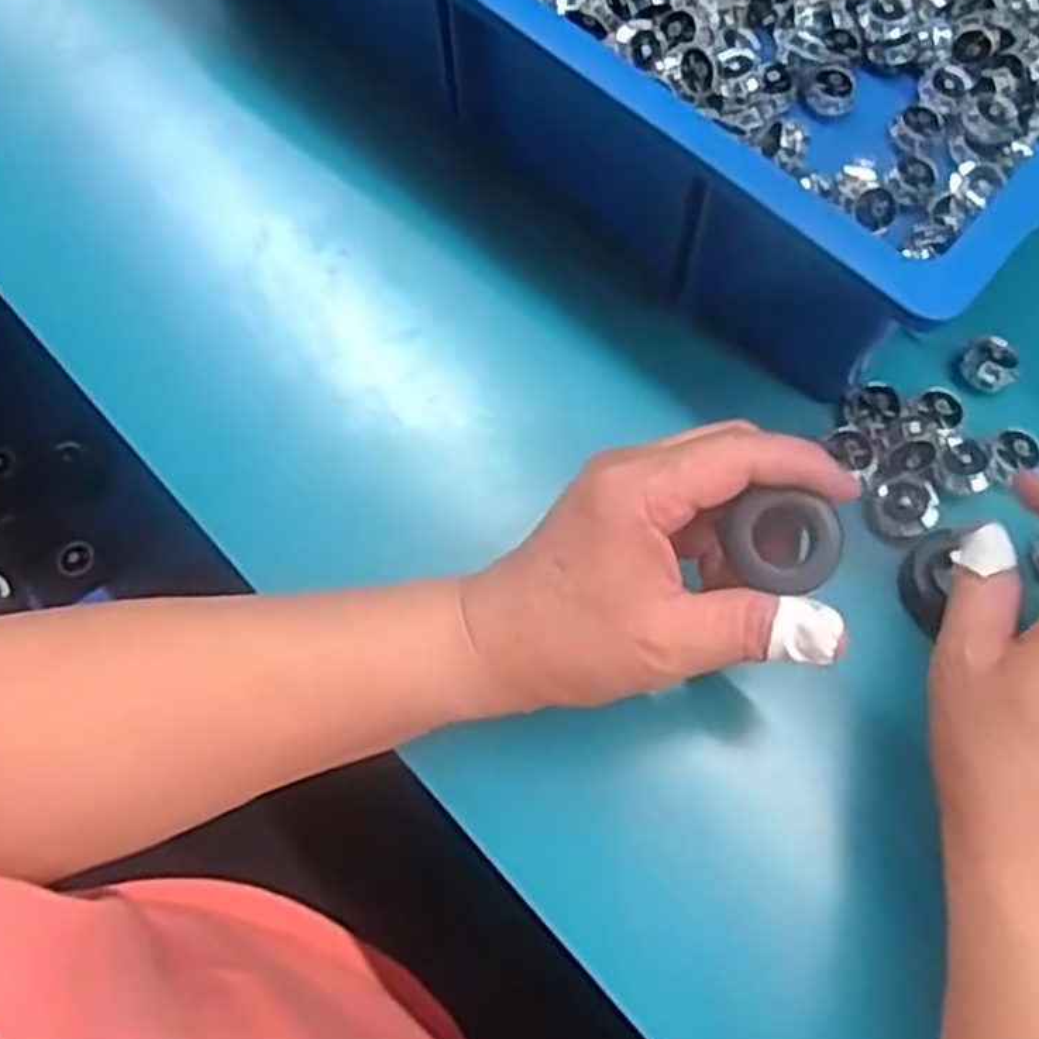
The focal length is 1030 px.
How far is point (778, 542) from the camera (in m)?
0.331
